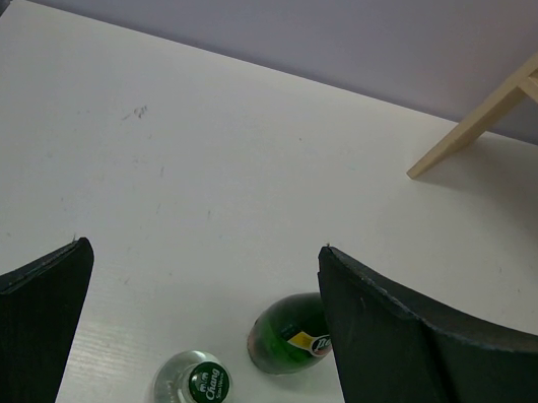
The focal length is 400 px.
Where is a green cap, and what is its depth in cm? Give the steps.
Location: (208, 381)
Opposite edges: (189, 384), (228, 384)
Size in pixels = 228 - 189 = 39 px
Physical size ≈ 2.6 cm
Distance = focal length * physical size / size in pixels = 400 * 2.6 / 39 = 26.7 cm
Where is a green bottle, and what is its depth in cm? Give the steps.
Location: (289, 335)
Opposite edges: (280, 300), (294, 371)
Size in pixels = sqrt((294 - 280)^2 + (371 - 300)^2) = 72 px
Physical size ≈ 6.8 cm
Distance = focal length * physical size / size in pixels = 400 * 6.8 / 72 = 37.8 cm
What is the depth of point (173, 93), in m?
0.60
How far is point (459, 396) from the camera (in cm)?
6.2
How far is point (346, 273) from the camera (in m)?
0.12
